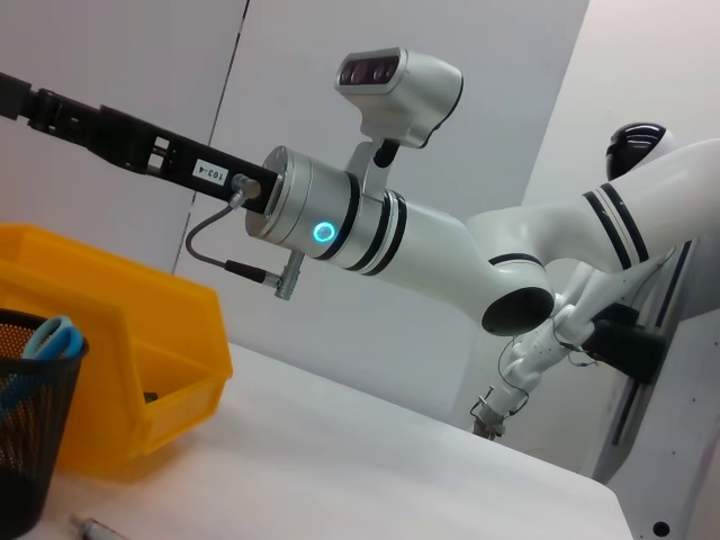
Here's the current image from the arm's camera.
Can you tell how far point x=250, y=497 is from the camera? roughly 491 millimetres
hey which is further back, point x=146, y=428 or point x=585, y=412 point x=585, y=412
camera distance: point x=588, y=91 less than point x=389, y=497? no
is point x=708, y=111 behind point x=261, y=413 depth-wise yes
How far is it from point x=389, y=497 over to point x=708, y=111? roughly 2332 millimetres
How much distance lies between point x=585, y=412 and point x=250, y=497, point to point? roughly 2279 millimetres
